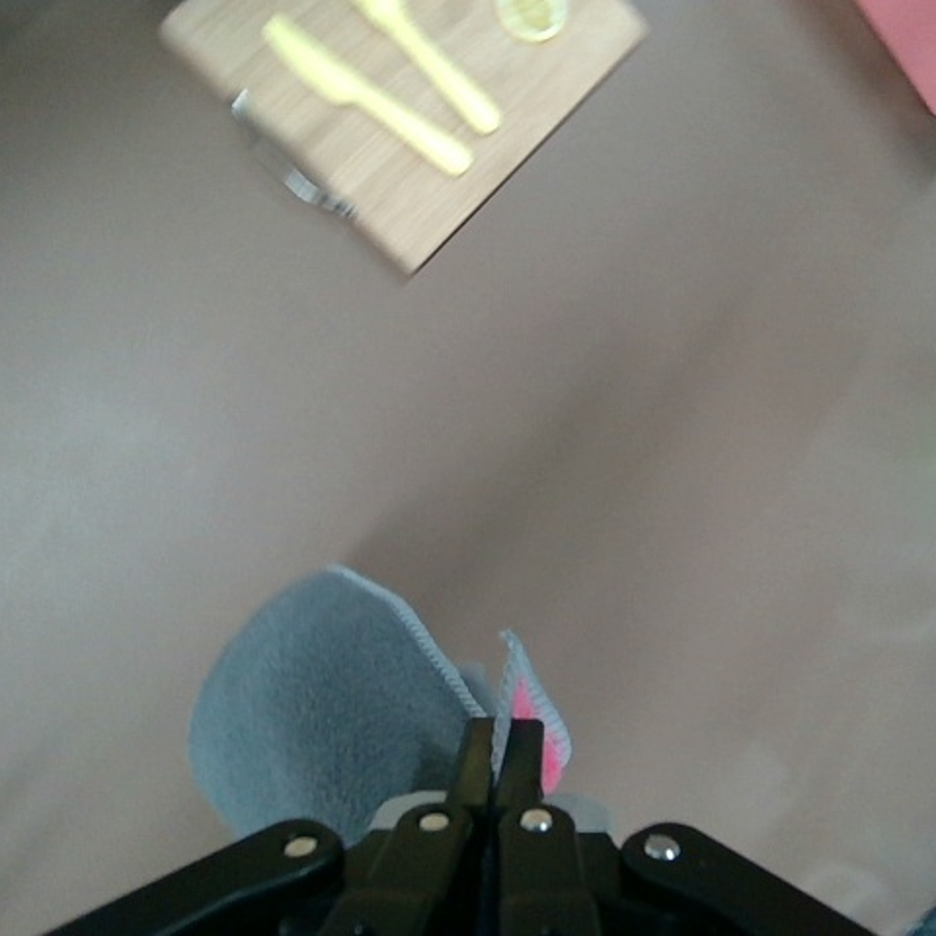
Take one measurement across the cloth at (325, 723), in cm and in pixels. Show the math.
Real span ≈ 7.3 cm
Opposite edges: (224, 820), (426, 628)
Span in the image = √((426 − 224)² + (820 − 628)²) = 279 px
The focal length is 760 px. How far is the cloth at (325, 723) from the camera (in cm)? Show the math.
Distance = focal length × real span / span in the image = 760 × 7.3 / 279 = 19.9 cm
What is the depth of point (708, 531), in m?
0.74
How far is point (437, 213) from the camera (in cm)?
62.4
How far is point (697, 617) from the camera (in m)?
0.72
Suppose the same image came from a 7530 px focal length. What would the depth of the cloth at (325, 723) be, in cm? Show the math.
Distance = focal length × real span / span in the image = 7530 × 7.3 / 279 = 197.0 cm
